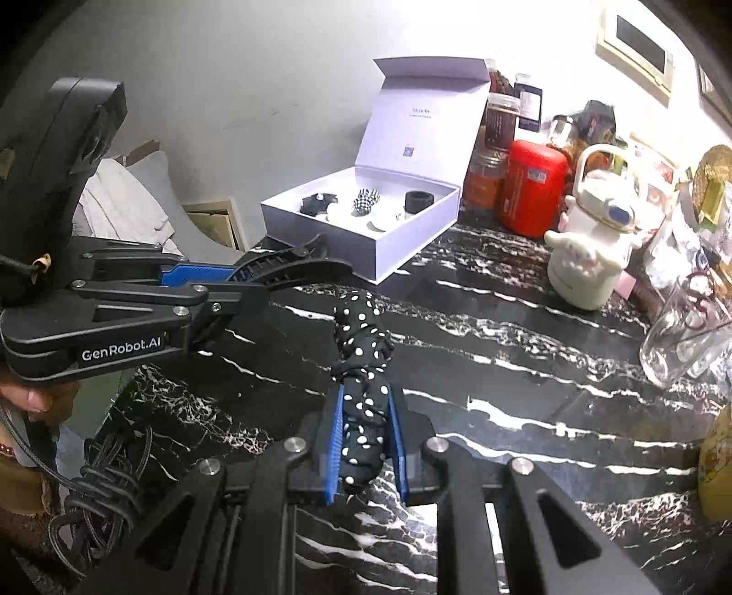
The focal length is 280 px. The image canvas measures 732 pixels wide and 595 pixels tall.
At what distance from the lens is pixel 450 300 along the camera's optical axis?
0.970ft

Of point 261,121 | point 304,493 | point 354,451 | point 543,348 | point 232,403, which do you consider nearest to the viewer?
point 304,493

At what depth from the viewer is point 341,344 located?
0.435 feet

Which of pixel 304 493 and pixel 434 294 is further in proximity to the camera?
pixel 434 294

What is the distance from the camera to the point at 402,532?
0.466 ft

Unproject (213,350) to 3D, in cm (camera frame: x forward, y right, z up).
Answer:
(25.9, -15.3, -3.4)

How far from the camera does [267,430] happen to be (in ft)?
0.653

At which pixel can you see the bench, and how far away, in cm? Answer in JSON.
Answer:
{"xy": [503, 366], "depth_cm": 23.0}

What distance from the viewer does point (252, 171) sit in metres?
0.755

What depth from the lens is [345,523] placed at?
148 millimetres

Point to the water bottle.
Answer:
(590, 247)

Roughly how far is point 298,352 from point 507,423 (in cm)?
19.3

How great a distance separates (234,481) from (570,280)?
1.121 feet

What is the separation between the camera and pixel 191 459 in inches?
6.91

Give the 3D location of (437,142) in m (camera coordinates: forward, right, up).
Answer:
(0.398, 0.125, 0.293)

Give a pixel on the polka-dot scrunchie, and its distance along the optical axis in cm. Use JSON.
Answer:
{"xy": [364, 362], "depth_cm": 11.5}

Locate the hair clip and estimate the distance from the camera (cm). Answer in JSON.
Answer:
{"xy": [293, 266], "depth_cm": 17.4}

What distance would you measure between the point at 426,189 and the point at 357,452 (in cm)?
44.4

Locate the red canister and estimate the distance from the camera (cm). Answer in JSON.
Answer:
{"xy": [531, 188], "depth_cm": 34.2}

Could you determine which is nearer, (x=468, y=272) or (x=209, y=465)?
(x=209, y=465)

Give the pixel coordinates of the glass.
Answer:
(682, 339)

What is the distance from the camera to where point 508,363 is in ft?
0.763

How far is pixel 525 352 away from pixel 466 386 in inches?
3.04
